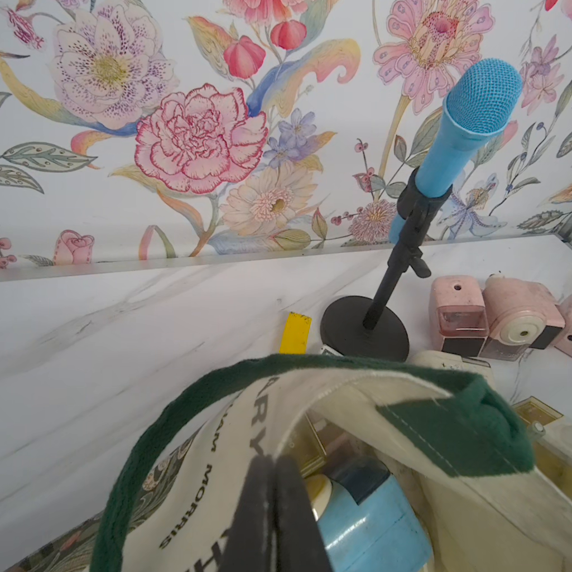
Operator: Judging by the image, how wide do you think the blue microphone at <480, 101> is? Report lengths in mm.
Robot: 39 mm.
